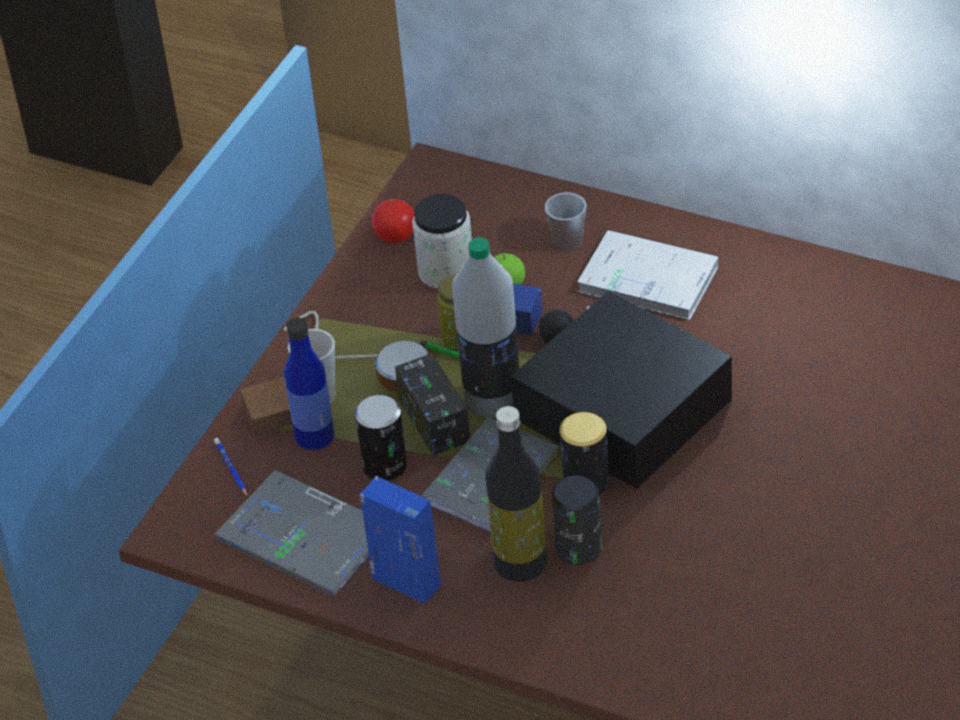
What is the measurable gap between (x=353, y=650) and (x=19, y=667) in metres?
0.57

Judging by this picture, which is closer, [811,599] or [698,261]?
[811,599]

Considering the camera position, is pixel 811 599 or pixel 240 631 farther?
pixel 240 631

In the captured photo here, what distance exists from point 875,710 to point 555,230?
3.359 feet

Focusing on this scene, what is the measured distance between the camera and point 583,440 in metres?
3.72

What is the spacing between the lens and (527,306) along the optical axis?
13.214 feet

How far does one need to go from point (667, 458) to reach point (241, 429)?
0.65m

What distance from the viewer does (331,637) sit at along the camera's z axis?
14.668 feet

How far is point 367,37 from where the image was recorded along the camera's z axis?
5.19m

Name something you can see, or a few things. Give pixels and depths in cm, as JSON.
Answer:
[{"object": "pencil", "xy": [440, 349], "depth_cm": 403.0}, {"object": "box", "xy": [267, 405], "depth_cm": 393.5}]

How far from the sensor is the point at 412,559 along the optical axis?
11.897ft

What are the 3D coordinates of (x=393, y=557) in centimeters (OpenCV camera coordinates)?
(-12.1, 27.5, 365.2)

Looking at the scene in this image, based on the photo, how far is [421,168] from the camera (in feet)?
14.29

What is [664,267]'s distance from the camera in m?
4.11

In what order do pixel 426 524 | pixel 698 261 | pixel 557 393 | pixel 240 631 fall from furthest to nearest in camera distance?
pixel 240 631 > pixel 698 261 > pixel 557 393 > pixel 426 524

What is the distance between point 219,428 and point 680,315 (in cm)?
73.2

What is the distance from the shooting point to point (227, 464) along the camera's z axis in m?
3.90

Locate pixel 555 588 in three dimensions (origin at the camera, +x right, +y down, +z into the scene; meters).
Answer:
(0.106, 0.322, 3.687)
